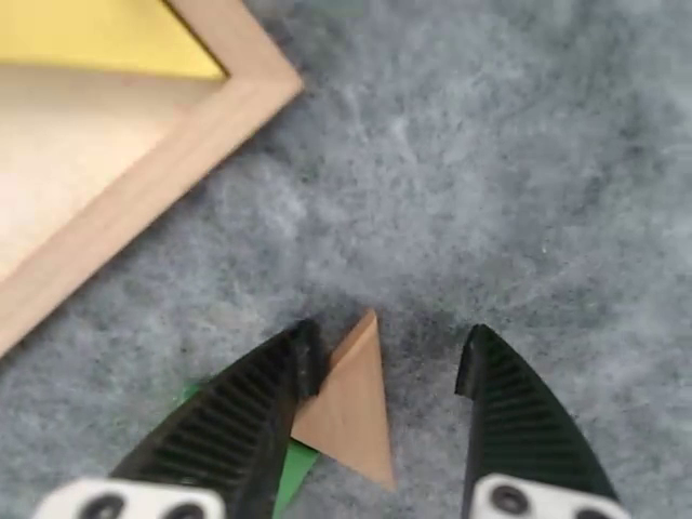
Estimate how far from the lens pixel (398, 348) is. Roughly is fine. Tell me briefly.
In this image, the depth of pixel (398, 348) is roughly 12 cm.
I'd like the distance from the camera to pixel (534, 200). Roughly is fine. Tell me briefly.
The z-distance from the camera to pixel (534, 200) is 12 cm.
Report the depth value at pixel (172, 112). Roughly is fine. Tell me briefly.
The range from the camera to pixel (172, 112) is 10 cm.
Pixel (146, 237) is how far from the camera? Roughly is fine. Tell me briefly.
Measured from the camera, pixel (146, 237) is 11 cm away.
